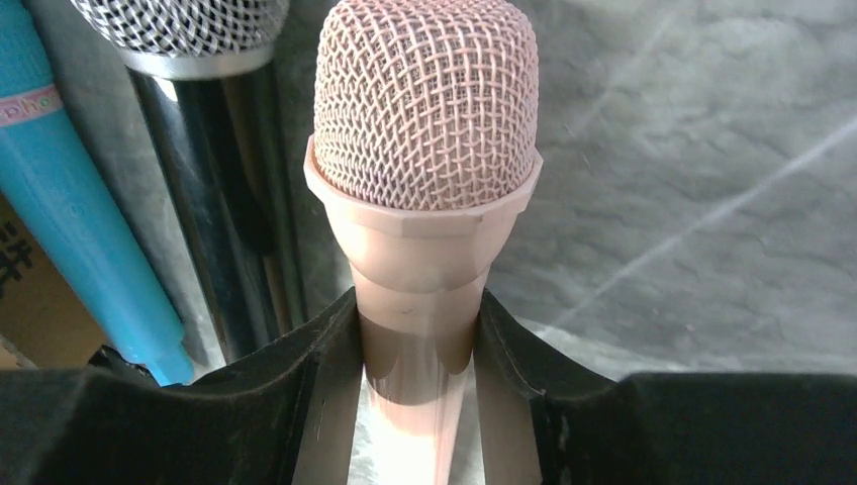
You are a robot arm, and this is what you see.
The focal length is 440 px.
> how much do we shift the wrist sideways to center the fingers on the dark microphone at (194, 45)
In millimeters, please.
52 left
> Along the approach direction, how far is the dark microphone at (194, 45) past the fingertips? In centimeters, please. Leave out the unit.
1.9
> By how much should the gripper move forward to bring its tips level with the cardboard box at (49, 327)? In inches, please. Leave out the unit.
1.2
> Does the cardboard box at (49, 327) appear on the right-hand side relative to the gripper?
No
